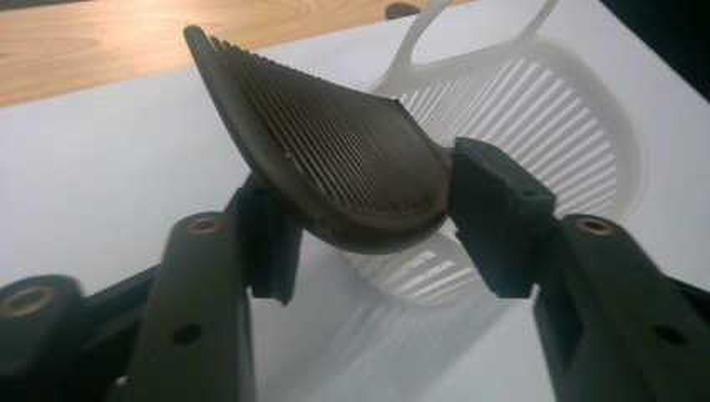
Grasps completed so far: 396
- Tell me how far into the scene the spot at x=586, y=134 sits, measured from the camera. (Unit: cm)
- 18.6 cm
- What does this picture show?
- A robot gripper holds a dark comb above a white surface, with a white slatted plastic basket behind it.
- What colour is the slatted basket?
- White
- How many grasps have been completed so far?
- 396 grasps
- Is it the white slatted basket located at x=576, y=118 or the spot at x=509, y=205 that's farther from the camera?
- The white slatted basket located at x=576, y=118
- What distance is the spot at x=526, y=384 from the camera at, in cm?
- 19.7 cm
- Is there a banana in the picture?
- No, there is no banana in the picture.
